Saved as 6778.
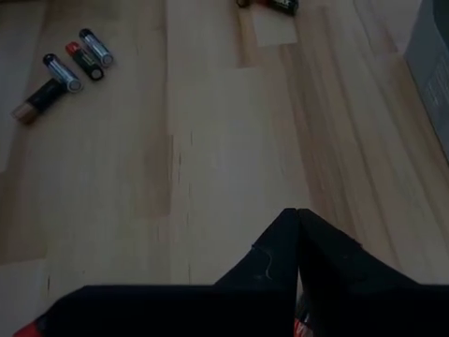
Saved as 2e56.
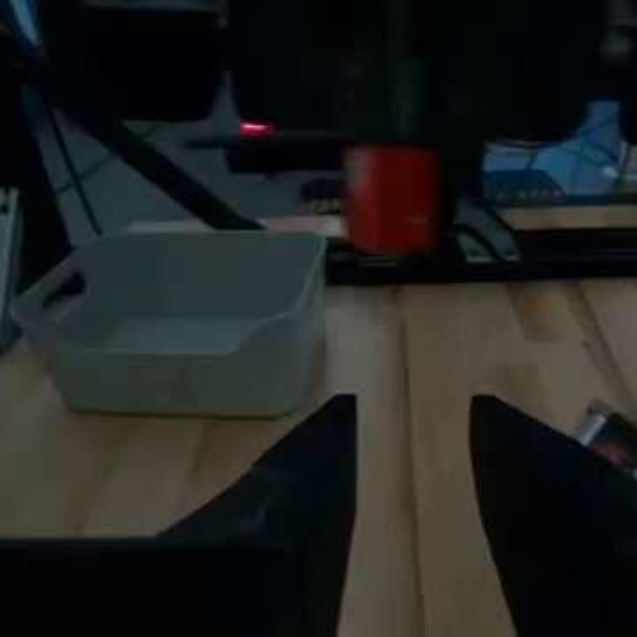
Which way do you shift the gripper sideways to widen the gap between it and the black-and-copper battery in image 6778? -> Right.
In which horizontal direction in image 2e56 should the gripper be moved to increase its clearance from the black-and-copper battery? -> Left.
